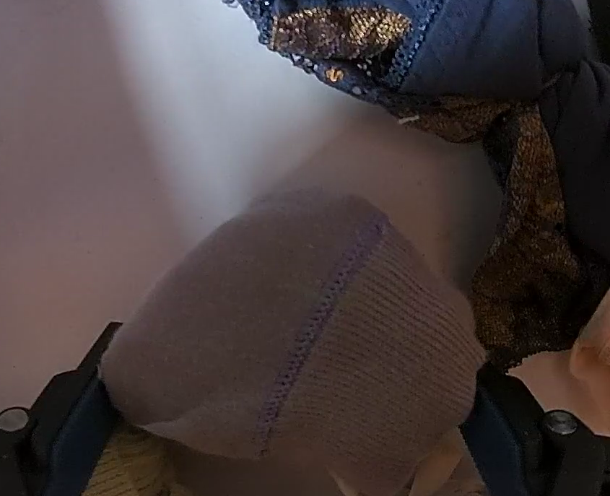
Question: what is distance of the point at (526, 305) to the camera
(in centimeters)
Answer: Roughly 11.5 cm from the viewpoint.

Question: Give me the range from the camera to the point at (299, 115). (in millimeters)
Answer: Depth: 133 mm.

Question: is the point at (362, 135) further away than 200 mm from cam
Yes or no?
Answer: no

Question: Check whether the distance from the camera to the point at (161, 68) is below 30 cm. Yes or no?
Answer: yes

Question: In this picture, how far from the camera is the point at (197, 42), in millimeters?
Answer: Roughly 130 mm from the viewpoint.

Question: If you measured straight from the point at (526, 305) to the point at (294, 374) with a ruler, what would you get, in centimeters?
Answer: 7.1 cm or so.

